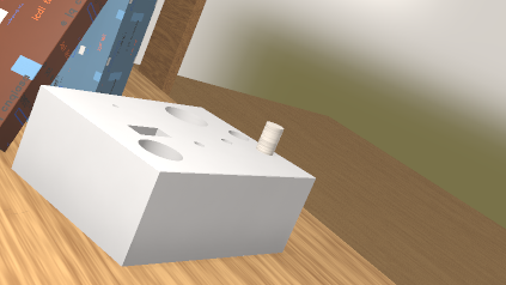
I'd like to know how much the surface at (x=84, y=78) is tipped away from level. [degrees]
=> 90 deg
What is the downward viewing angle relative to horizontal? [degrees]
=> 13 deg
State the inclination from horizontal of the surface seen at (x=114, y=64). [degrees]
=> 90 deg
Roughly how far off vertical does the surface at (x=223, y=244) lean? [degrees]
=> 0 deg
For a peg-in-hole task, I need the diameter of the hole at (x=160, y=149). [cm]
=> 3.6 centimetres
